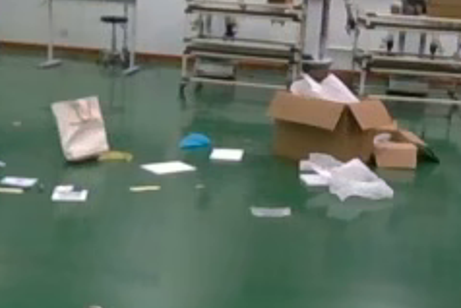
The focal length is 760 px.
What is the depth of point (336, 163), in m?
4.16
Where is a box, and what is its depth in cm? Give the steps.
Pixel: (312, 124)
Edges: (276, 124), (376, 133)
Size in pixels = sqrt((376 - 276)^2 + (133 - 124)^2) = 100 px
Real size ≈ 57.5 cm
Depth = focal length * real size / size in pixels = 760 * 57.5 / 100 = 437.0 cm
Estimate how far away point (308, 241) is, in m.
3.26
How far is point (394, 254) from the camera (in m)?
3.18
